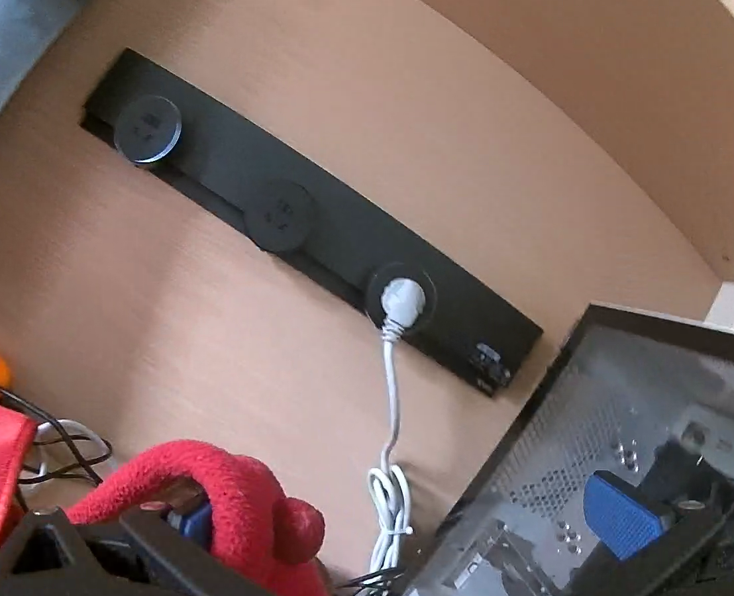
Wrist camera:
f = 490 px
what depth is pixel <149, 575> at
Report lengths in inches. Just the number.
2.8
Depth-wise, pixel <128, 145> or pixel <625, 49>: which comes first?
pixel <625, 49>
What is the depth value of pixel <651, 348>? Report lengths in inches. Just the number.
12.1
